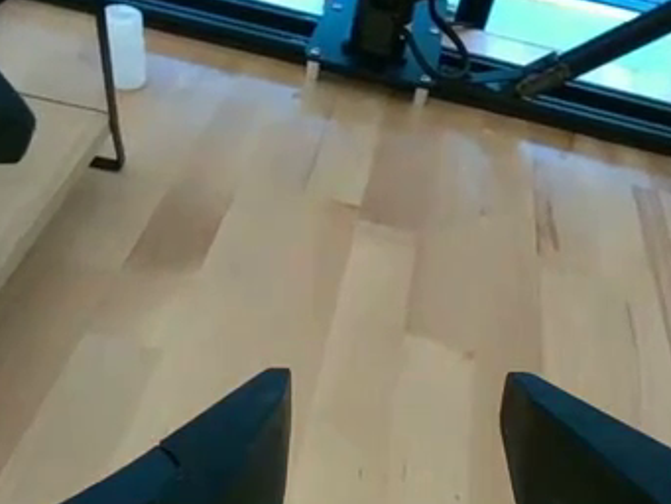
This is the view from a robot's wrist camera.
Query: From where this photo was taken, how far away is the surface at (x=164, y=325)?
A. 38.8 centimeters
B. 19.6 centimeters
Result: A
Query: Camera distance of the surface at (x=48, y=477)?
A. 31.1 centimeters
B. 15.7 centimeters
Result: A
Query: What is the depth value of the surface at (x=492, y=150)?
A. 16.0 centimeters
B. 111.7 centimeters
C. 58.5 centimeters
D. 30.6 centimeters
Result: C
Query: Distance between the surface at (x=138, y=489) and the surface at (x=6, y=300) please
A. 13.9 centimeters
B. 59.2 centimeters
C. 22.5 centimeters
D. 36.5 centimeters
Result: D
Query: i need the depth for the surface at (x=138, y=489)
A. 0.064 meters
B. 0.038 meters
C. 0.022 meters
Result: A
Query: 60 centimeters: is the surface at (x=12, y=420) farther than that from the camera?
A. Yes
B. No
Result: B
